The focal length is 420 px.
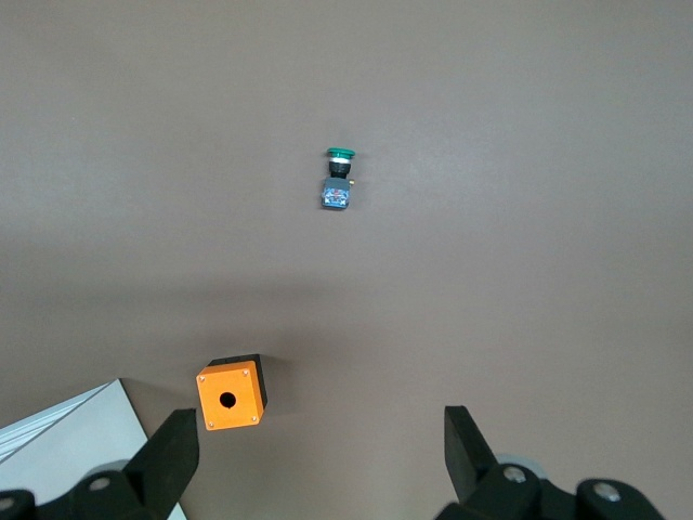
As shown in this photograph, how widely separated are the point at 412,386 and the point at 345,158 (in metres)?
0.341

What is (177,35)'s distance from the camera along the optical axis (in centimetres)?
56.1

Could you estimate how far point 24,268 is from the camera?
0.597m

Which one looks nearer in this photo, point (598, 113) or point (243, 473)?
point (598, 113)

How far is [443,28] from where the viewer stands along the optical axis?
0.558 m

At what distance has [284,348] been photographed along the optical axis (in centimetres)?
61.1

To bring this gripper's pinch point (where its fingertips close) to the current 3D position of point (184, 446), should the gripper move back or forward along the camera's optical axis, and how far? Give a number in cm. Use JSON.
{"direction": "back", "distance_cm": 2.5}

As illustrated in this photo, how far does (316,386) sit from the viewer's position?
618 millimetres

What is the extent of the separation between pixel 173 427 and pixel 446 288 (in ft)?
1.659

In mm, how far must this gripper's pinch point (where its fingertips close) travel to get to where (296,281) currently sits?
442

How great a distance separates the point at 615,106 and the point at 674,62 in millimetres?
93

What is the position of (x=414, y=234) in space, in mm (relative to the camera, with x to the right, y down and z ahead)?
(91, -38, 591)

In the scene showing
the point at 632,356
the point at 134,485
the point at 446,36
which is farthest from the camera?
the point at 632,356

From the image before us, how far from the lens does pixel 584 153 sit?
0.576 metres

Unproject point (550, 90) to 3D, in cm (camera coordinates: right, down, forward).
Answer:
(27.5, -23.4, 56.7)

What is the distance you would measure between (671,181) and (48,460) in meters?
0.850

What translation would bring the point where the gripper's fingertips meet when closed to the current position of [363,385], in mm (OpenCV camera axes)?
(32, 122, 454)

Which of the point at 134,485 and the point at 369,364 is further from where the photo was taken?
the point at 369,364

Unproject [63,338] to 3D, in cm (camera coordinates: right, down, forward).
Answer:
(-42.0, 11.3, 60.9)

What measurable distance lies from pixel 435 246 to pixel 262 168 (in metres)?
0.266

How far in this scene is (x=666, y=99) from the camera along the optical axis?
0.567m

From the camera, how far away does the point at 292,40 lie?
562 mm

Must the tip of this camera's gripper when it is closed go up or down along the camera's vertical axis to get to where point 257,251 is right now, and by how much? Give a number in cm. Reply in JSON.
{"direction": "up", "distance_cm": 7.4}

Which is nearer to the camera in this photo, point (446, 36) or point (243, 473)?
point (446, 36)

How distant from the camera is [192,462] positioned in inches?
5.64

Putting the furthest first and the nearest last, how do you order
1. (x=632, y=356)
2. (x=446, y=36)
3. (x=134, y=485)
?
(x=632, y=356)
(x=446, y=36)
(x=134, y=485)

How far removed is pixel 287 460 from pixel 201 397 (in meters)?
0.178
